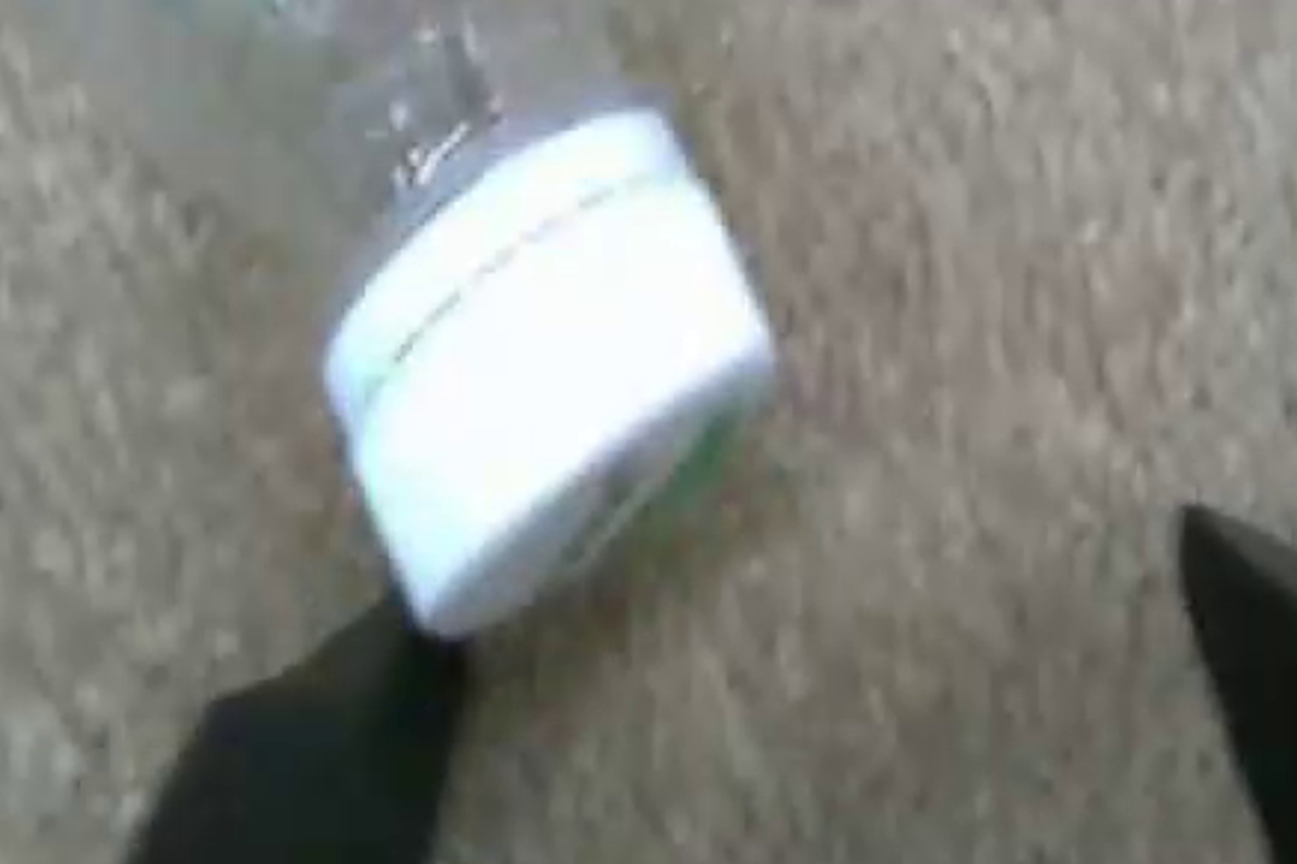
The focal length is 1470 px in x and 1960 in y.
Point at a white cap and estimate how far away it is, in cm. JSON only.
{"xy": [559, 342], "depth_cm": 11.0}
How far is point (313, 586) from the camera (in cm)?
12.5
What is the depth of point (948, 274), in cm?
14.0
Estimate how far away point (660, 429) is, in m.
0.113
